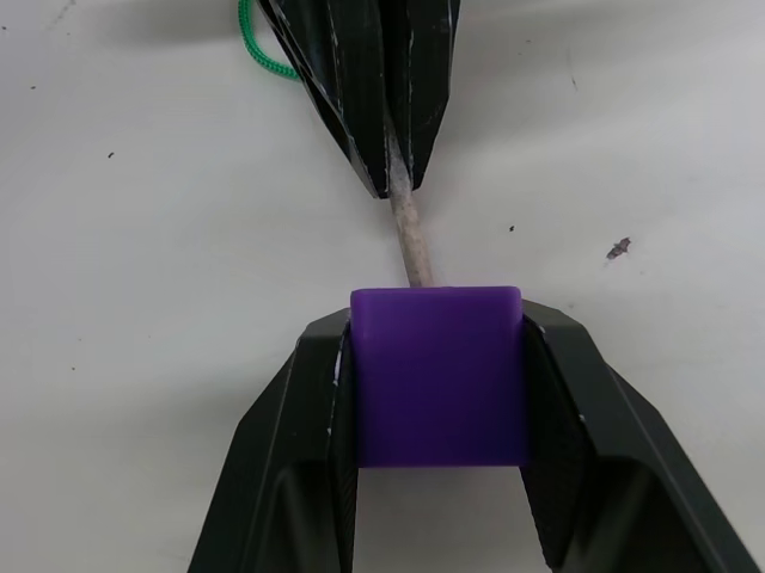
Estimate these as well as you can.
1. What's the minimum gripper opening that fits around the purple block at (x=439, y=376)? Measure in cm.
2.7
